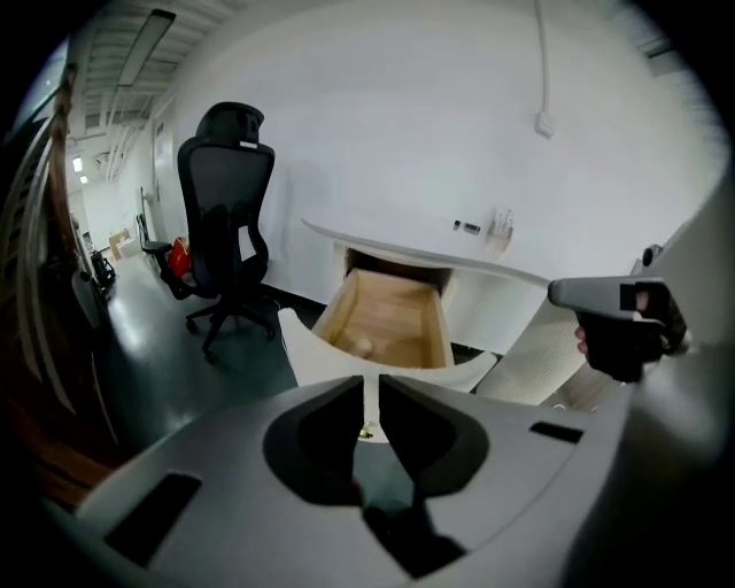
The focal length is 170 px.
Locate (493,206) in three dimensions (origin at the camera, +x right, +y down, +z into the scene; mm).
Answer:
(531, -375, 597)

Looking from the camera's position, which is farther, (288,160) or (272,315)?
(272,315)

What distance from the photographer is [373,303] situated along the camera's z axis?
47.6 centimetres

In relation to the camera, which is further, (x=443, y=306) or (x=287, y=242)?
(x=287, y=242)

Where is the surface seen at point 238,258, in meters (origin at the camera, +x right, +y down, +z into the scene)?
(-0.573, -0.153, 0.648)

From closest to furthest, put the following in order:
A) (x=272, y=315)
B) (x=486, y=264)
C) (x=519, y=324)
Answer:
(x=486, y=264)
(x=519, y=324)
(x=272, y=315)

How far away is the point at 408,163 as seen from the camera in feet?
2.038

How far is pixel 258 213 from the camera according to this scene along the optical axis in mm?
773

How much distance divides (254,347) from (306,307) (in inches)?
16.98

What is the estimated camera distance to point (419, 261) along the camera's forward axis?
0.249 m

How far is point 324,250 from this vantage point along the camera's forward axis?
3.044 feet

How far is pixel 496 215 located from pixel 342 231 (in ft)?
2.374

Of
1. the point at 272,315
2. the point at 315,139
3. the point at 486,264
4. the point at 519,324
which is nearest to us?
the point at 486,264

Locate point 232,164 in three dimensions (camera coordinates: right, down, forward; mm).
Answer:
(-522, -496, 466)

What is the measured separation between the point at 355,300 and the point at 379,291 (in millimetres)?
70

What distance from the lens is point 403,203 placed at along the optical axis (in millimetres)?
705

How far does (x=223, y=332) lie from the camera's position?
85.8cm

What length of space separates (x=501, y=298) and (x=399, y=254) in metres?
0.817

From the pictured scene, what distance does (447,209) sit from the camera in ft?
2.180

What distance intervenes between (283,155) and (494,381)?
1.596m

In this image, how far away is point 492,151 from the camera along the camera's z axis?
19.45 inches

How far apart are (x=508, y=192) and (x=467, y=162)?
213 millimetres

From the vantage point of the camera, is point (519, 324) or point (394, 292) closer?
point (394, 292)
